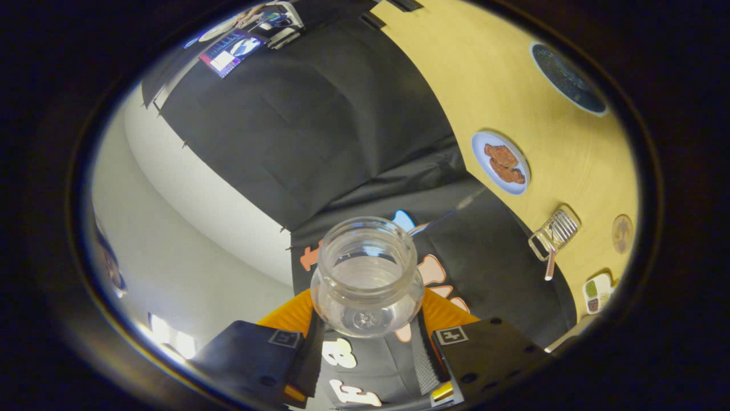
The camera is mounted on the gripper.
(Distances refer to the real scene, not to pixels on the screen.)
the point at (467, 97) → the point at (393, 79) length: 23 in
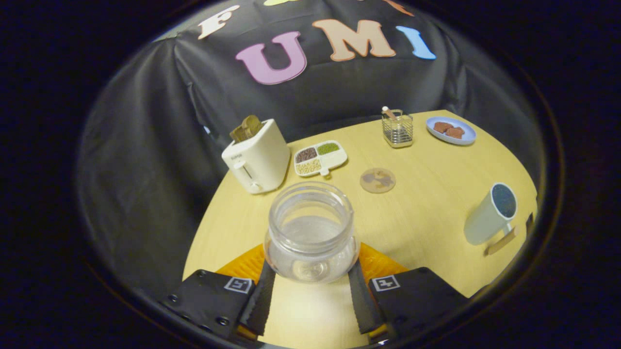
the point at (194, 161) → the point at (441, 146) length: 37 in
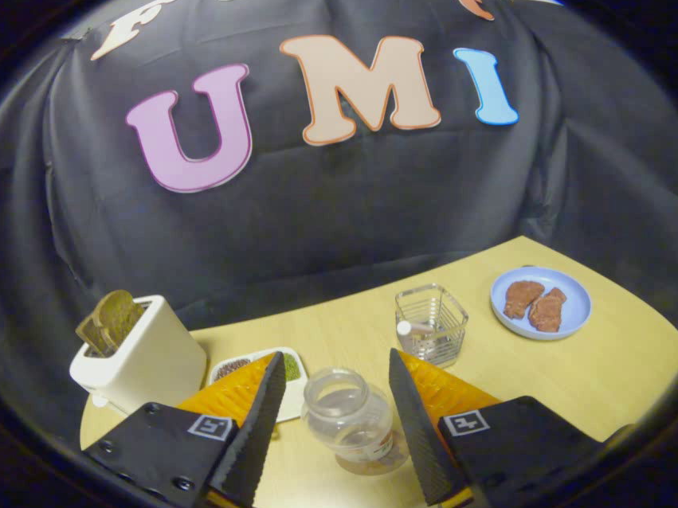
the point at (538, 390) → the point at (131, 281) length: 34 in
